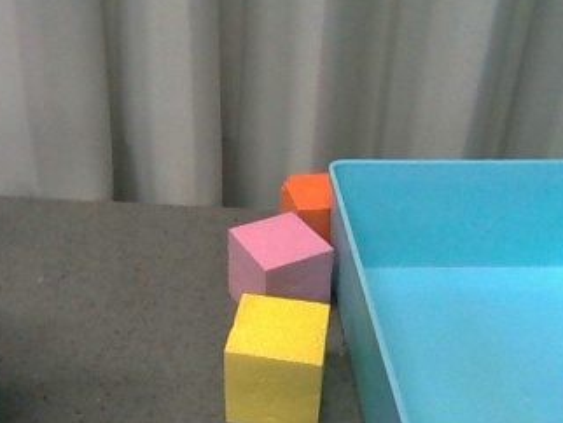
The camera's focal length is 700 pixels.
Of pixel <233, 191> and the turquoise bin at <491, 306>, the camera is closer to the turquoise bin at <491, 306>.
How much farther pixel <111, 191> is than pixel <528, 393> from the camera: 23.0 cm.
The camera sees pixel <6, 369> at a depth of 48.3 cm.
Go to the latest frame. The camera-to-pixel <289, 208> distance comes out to 61.0 cm.
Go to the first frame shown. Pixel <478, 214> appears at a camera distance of 59.9 cm.
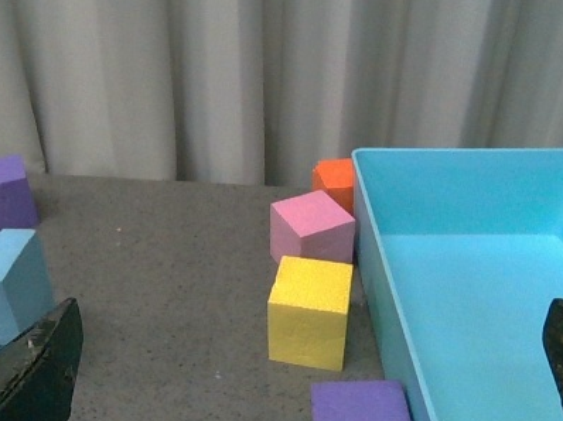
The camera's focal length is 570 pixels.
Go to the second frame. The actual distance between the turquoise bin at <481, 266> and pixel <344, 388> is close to 26.7 cm.
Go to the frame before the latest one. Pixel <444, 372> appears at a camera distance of 50.5 cm.
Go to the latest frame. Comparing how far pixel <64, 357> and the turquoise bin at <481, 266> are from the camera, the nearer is pixel <64, 357>.
